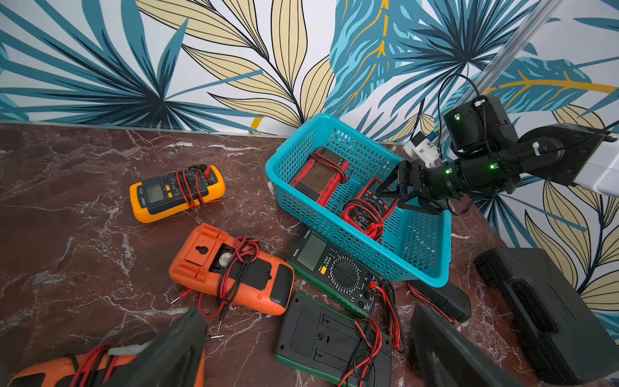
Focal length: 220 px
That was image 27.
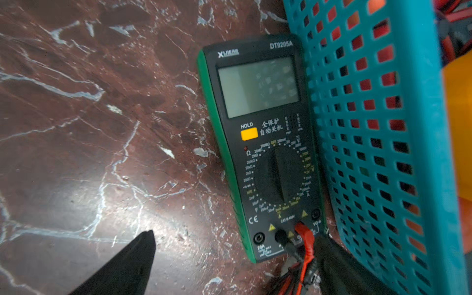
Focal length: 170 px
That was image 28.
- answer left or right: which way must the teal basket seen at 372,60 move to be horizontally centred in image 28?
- left
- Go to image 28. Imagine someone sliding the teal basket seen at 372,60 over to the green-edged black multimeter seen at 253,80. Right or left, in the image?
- left
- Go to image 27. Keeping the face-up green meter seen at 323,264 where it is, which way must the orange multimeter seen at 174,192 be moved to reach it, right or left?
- right
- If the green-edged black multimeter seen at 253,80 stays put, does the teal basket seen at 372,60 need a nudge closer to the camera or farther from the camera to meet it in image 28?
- farther
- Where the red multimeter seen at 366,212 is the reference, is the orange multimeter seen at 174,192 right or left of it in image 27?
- left
